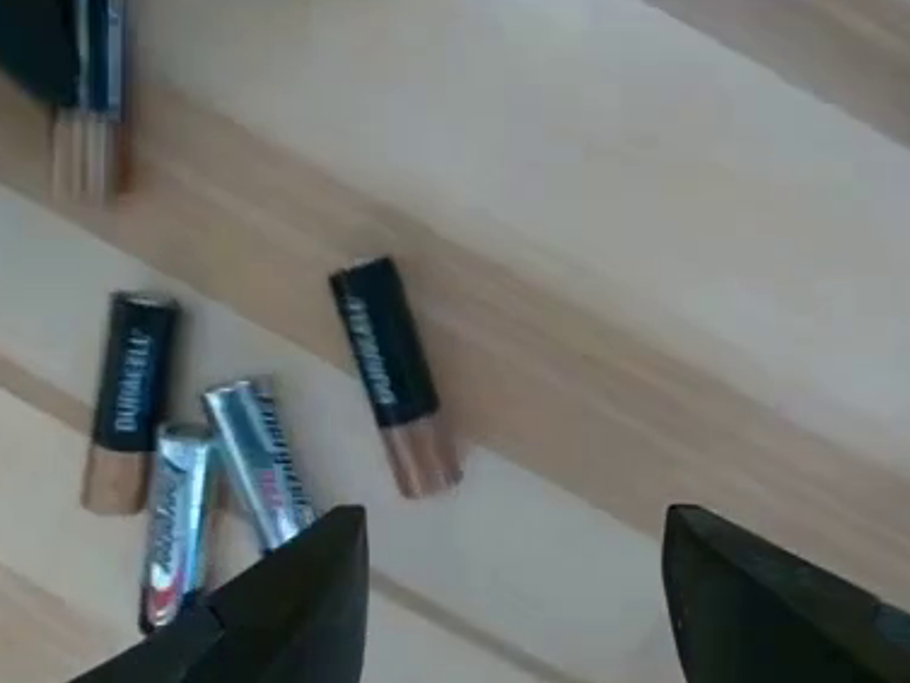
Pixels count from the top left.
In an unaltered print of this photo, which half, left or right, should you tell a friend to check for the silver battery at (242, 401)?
left
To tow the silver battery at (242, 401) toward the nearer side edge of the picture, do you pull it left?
yes
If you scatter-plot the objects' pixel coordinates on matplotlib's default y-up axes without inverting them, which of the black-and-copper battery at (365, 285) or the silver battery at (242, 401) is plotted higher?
the silver battery
